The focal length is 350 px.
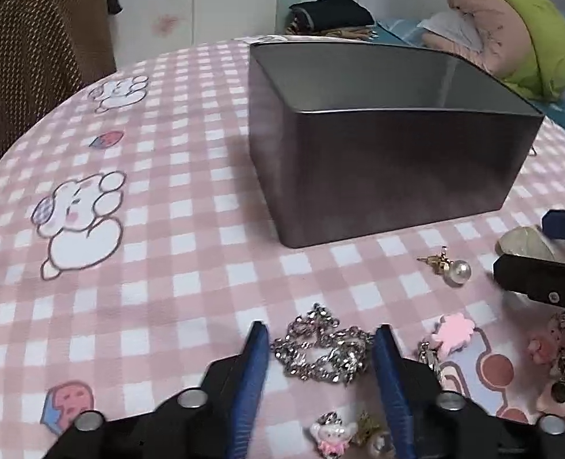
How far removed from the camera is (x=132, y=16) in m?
1.14

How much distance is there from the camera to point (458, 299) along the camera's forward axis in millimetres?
143

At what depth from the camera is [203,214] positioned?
17.8cm

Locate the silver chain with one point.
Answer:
(324,352)

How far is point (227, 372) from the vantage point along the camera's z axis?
9.1cm

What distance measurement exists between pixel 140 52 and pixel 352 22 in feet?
2.90

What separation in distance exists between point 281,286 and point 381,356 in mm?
57

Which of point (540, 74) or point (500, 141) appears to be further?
point (540, 74)

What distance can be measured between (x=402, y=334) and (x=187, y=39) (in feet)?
5.01

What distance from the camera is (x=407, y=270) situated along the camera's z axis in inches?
6.13

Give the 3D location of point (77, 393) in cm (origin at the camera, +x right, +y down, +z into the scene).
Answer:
(-8.1, 6.1, 10.9)

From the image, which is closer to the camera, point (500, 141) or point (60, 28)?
point (500, 141)

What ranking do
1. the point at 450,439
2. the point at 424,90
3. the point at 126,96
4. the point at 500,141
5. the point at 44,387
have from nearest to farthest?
the point at 450,439 → the point at 44,387 → the point at 500,141 → the point at 424,90 → the point at 126,96

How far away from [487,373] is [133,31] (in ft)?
5.05

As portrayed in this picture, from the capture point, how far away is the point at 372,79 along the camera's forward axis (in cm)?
21.0

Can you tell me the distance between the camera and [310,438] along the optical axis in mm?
103

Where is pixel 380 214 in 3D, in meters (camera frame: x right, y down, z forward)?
(0.046, -0.007, 0.162)

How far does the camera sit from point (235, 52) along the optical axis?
1.208 feet
